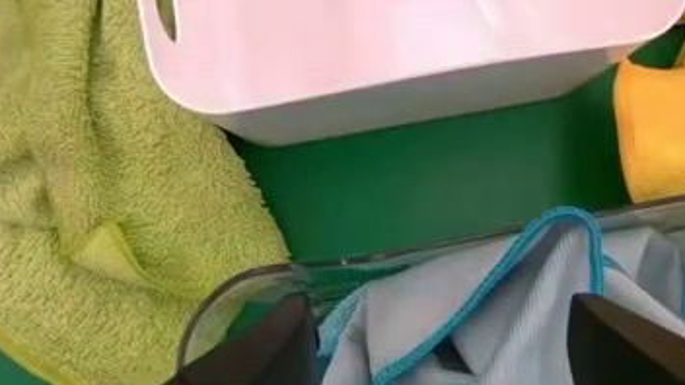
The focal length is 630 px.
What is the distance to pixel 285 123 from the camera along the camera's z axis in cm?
25.7

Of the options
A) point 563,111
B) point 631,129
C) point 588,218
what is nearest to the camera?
point 588,218

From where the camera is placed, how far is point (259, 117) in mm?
239

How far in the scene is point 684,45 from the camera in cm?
29.8

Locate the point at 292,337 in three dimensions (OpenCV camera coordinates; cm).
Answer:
(-0.7, 2.0, 8.8)

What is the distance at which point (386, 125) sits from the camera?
11.70 inches

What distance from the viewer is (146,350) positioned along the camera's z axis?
289 mm

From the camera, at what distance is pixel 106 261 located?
0.276 meters

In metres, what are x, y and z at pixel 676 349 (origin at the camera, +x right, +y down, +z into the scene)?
(0.043, 0.020, 0.077)

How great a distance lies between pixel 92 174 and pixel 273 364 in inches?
8.86

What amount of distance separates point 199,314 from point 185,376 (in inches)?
8.21

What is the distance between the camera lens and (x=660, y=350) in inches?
3.02

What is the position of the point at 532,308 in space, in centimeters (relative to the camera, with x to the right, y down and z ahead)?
(5.6, 3.4, 18.1)

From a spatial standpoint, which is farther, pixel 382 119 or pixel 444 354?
pixel 382 119

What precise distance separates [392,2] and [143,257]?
0.542 ft

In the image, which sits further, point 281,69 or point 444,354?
point 281,69

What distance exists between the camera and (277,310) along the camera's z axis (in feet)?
0.323

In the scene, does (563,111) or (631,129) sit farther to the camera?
(563,111)

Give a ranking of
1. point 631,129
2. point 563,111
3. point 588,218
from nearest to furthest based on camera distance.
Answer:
point 588,218
point 631,129
point 563,111

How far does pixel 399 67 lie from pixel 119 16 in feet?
0.415

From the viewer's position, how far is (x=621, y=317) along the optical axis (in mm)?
89

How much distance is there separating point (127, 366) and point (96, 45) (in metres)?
0.143

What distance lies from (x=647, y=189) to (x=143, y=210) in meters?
0.210
